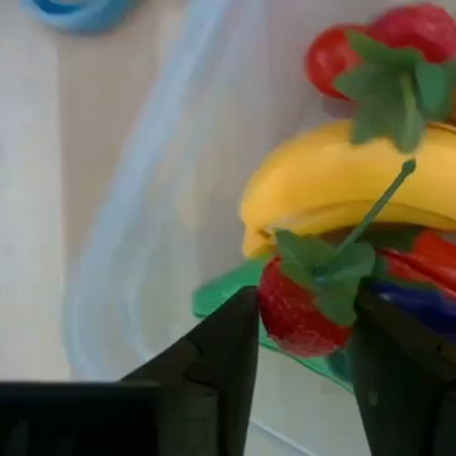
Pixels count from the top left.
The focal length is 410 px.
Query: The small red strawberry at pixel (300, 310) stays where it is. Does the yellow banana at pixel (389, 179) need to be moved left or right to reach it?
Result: Left.
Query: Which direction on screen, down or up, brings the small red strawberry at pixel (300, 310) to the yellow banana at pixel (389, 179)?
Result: Up.
